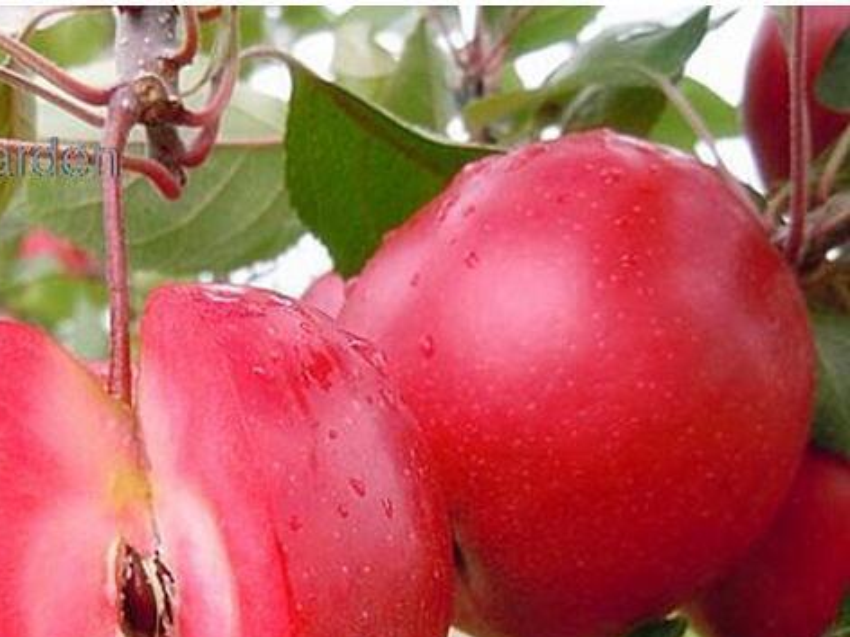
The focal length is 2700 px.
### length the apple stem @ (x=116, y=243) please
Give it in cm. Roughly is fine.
~4 centimeters

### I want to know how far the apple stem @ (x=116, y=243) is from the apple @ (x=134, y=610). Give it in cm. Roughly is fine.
~4 centimeters

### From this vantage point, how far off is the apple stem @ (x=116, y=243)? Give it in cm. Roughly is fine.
~32 centimeters

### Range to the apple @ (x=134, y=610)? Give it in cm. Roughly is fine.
~31 centimeters

